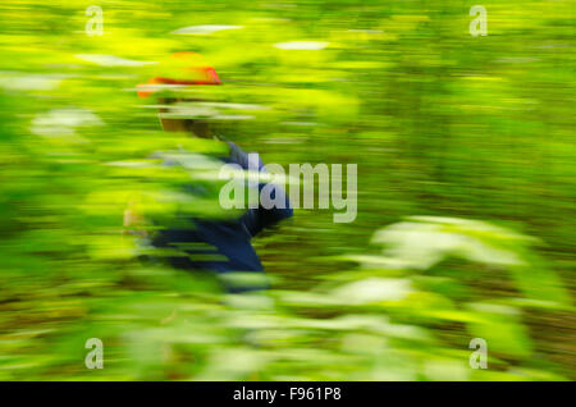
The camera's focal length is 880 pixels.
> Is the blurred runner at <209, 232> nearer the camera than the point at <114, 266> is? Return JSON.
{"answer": false}
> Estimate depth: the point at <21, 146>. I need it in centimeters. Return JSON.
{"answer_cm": 245.2}
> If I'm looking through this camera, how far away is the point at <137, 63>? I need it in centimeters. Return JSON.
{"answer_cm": 253.3}
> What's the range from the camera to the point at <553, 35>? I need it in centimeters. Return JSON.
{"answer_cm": 422.9}
